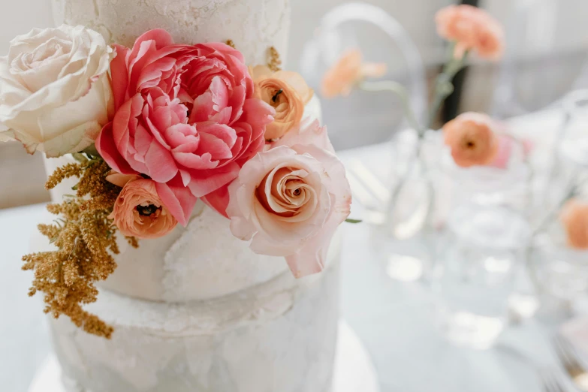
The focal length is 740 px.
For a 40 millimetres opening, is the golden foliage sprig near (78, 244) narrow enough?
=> No
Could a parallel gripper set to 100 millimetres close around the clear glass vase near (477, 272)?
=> Yes
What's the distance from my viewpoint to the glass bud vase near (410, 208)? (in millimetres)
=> 684 millimetres
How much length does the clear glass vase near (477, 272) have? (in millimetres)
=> 123 millimetres
